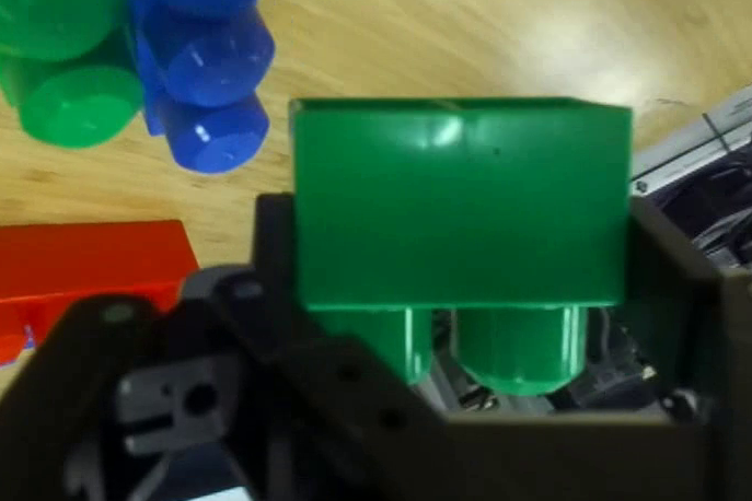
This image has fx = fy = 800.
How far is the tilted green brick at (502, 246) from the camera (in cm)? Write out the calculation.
Real span ≈ 6.0 cm
Opposite edges: (298, 246), (625, 246)
Apparent span = 625 - 298 = 327 px
Distance = focal length * real span / apparent span = 800 * 6.0 / 327 = 14.7 cm
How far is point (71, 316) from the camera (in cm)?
11.4
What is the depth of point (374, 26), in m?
0.37
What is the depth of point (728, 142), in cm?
74.8
